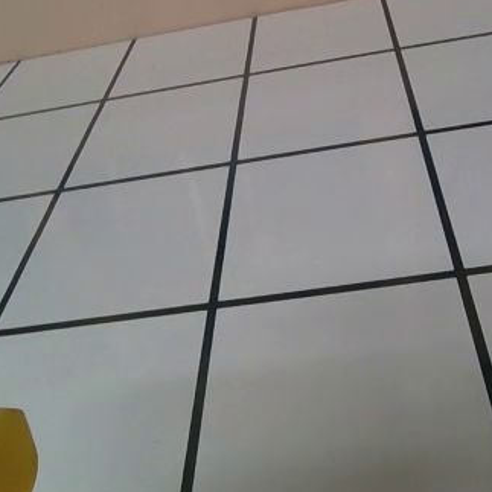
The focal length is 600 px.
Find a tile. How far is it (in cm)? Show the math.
Location: (349, 428)
Edge pixels: (202, 434), (489, 408)
Apparent size = √((489 - 202)² + (434 - 408)²) = 288 px
Real size ≈ 9.5 cm
Depth = focal length × real size / apparent size = 600 × 9.5 / 288 = 19.8 cm
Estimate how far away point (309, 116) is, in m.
0.35
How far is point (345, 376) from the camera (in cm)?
20.9
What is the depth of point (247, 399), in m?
0.21
